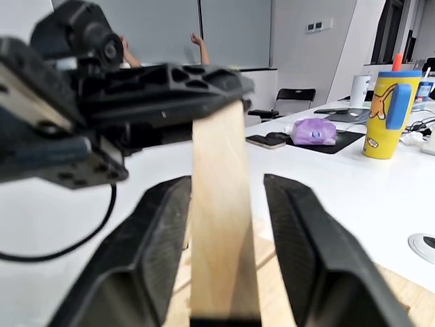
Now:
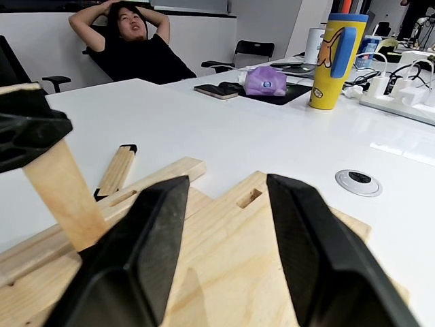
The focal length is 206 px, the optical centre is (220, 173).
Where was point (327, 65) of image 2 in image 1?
[381, 117]
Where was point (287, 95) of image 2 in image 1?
[337, 143]
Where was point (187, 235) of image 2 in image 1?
[258, 302]
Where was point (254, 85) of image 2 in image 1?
[302, 135]
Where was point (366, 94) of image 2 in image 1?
[428, 142]
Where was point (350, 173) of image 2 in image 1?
[425, 238]
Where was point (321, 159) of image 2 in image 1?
[388, 218]
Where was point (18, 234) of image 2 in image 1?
hidden
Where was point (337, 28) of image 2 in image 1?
[389, 84]
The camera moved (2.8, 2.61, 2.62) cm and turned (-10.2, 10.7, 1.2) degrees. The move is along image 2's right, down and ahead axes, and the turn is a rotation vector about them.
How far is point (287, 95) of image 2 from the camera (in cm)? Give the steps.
In image 1: (337, 143)
Lens distortion: small
Corrected for the turn = (337, 143) rotated by (10.2, -10.7, -1.2) degrees = (293, 106)
Parallax in y = 106 - 95 = 11 px
Pixels from centre = 106 - 173 = -67 px
Depth = (focal length * move down - pixels from centre * move ahead) / parallax = (206 * 2.61 - (-67) * 2.62) / 11 = (537.66 - (-175.54)) / 11 = 713.2 / 11 = 64.8 cm
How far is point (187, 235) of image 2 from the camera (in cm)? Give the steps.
In image 1: (258, 302)
Lens distortion: small
Corrected for the turn = (258, 302) rotated by (10.2, -10.7, -1.2) degrees = (220, 254)
Parallax in x = 220 - 187 = 33 px
Pixels from centre = 220 - 220 = 0 px
Depth = (focal length * move right - pixels from centre * move ahead) / parallax = (206 * 2.8 - 0 * 2.62) / 33 = (576.8 - 0) / 33 = 576.8 / 33 = 17.5 cm
